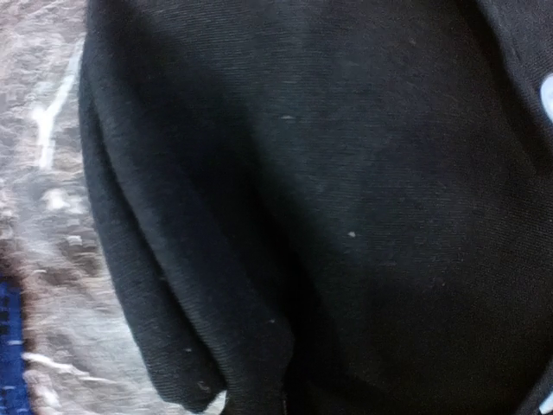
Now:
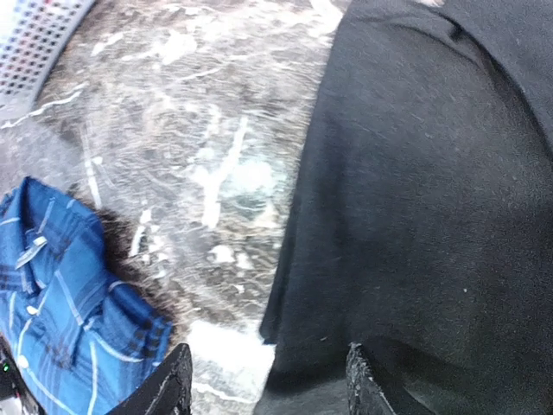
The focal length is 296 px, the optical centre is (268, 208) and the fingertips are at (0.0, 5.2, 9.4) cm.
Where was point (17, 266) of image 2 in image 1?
out of view
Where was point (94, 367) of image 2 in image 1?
out of view
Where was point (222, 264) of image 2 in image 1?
[56, 212]
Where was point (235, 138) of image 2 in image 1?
[69, 65]
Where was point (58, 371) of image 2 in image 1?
out of view
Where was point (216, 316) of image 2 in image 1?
[61, 276]
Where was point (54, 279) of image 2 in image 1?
out of view
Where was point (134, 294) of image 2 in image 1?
out of view
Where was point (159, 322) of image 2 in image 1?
[4, 290]
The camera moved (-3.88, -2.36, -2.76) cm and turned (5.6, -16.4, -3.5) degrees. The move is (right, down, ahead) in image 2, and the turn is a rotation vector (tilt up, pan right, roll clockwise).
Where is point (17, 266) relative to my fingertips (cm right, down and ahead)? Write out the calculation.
Same point in image 1: out of view, so can't triangulate
Depth by eye ≈ 20.1 cm
Right of the camera ≈ -23.2 cm
Down from the camera ≈ 5.4 cm
From the fingertips = (right, down, depth) − fingertips = (-23.2, 5.4, 20.1) − (0.0, 5.2, 9.4) = (-23.2, 0.2, 10.7) cm
Between the fingers? no
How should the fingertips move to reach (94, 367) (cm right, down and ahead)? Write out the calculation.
Same point in image 1: out of view, so can't triangulate
Depth by eye ≈ 18.0 cm
Right of the camera ≈ -13.6 cm
Down from the camera ≈ 12.4 cm
From the fingertips = (right, down, depth) − fingertips = (-13.6, 12.4, 18.0) − (0.0, 5.2, 9.4) = (-13.6, 7.2, 8.6) cm
Between the fingers? no
